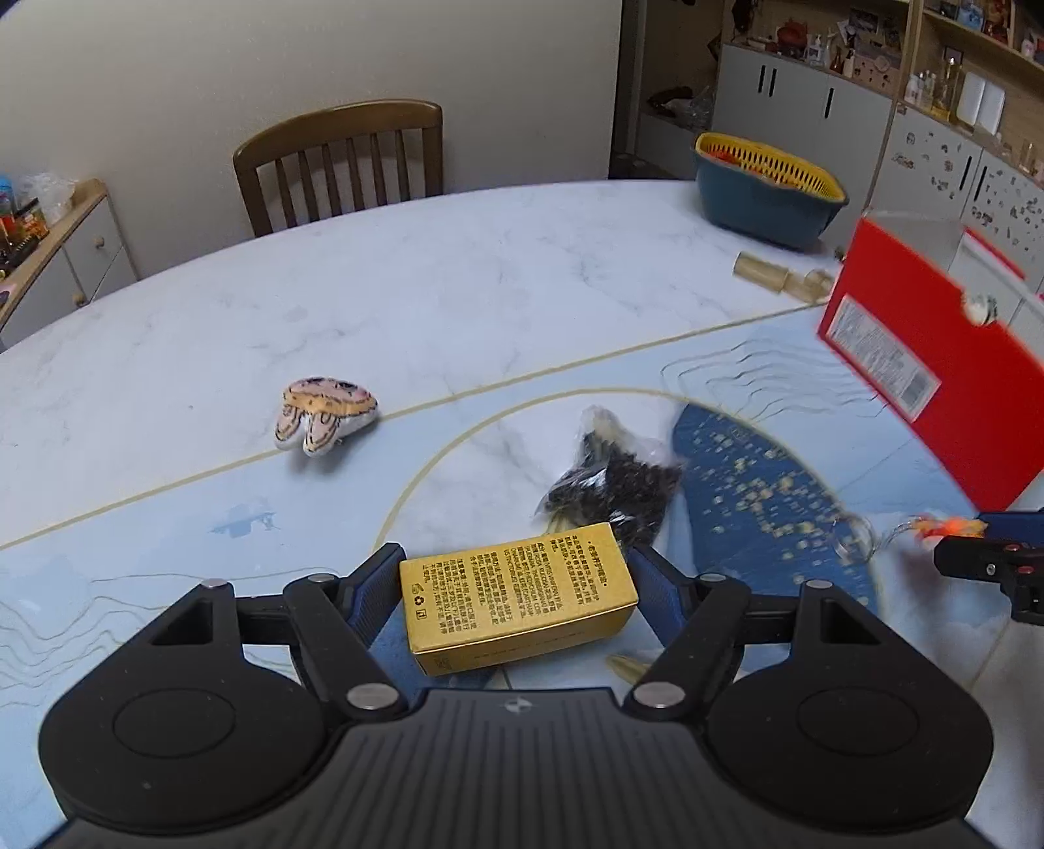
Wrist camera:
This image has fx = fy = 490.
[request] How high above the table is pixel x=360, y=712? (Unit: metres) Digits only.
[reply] 0.123
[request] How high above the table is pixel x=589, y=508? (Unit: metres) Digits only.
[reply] 0.018
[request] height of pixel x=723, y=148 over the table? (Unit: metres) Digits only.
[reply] 0.065
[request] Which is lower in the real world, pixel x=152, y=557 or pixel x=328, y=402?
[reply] pixel x=152, y=557
